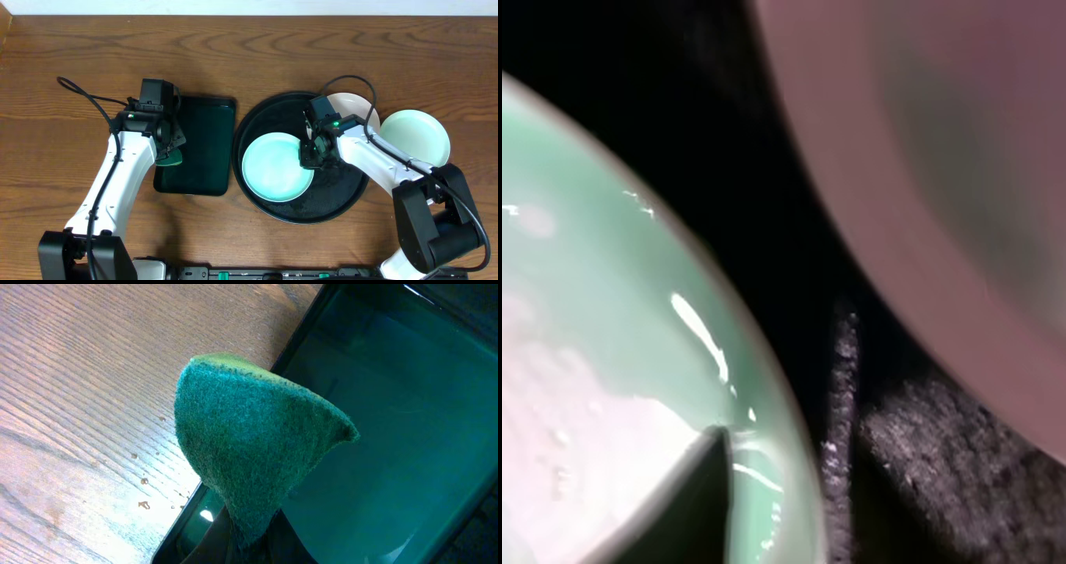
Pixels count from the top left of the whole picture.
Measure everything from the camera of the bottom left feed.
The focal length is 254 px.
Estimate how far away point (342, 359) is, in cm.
18.3
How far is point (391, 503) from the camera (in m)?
0.194
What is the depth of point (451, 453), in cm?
18.7
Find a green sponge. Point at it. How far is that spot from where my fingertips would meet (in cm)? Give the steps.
Where the fingertips would meet: at (248, 513), depth ≈ 9.5 cm
Green sponge: at (257, 440), depth ≈ 7.4 cm
Forward = object depth - fingertip depth = 7.4 - 9.5 = -2.1 cm
Right of the fingertips ≈ 0.3 cm
Down from the fingertips ≈ -2.9 cm
Distance = √(forward² + right² + down²) = √((-2.1)² + 0.3² + (-2.9)²) = 3.6 cm
